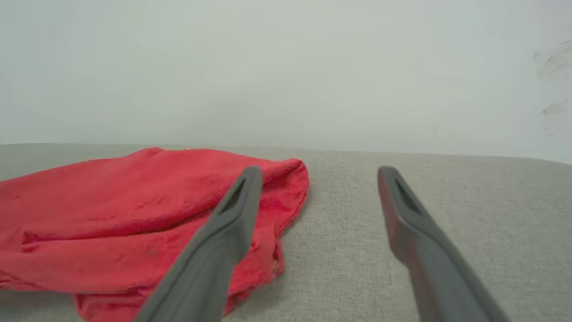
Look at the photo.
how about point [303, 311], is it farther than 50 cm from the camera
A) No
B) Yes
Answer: A
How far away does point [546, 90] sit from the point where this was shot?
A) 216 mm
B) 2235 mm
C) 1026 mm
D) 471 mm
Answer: D
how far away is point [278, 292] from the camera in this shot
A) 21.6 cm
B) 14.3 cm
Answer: A
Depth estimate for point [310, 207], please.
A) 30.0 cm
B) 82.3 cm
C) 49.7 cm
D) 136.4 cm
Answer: A
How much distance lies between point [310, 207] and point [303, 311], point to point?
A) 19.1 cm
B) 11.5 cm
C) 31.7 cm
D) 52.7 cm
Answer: B
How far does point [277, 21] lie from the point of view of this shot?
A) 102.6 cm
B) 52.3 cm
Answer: B
